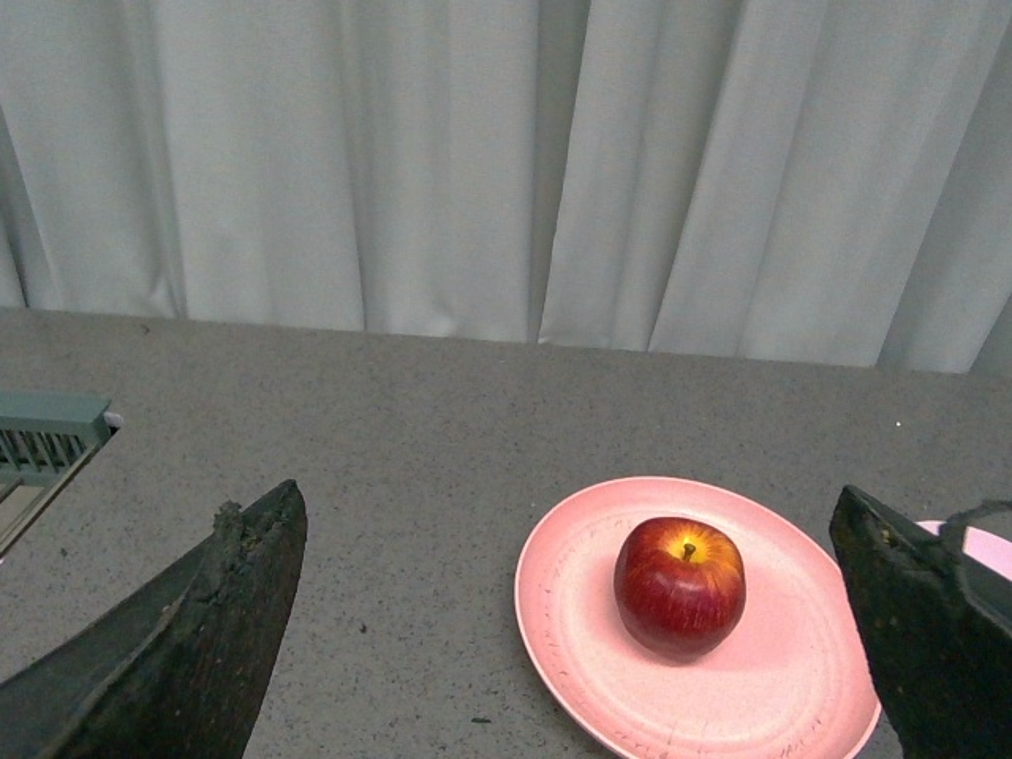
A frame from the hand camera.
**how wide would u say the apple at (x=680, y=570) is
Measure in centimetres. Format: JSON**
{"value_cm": 7.5}

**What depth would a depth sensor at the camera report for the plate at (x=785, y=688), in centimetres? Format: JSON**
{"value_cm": 37.6}

